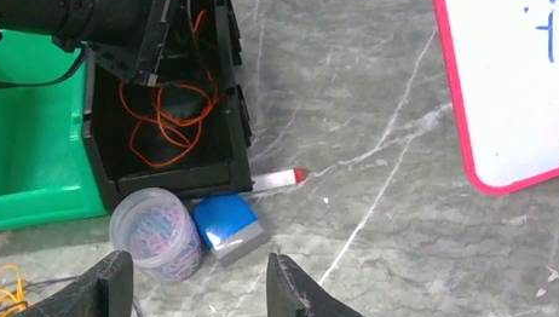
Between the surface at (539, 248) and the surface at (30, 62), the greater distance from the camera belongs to the surface at (30, 62).
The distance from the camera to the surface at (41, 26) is 0.322 meters.
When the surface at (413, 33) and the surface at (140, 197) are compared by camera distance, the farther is the surface at (413, 33).
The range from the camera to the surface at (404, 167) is 0.430 meters.
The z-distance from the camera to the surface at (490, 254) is 0.388 meters.
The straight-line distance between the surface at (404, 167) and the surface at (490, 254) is 0.090 meters.
